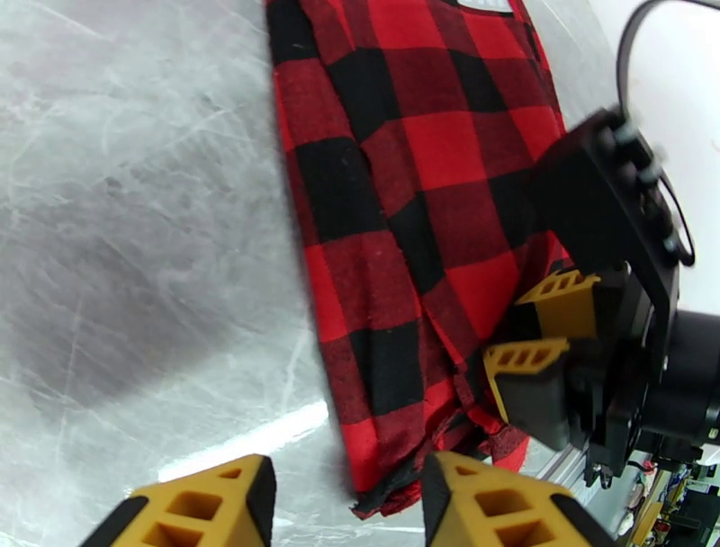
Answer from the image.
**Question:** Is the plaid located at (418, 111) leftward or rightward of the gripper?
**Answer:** right

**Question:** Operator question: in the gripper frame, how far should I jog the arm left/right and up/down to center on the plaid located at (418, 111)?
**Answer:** right: 1.2 in, up: 3.2 in

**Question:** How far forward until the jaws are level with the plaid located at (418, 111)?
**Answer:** 5.1 in

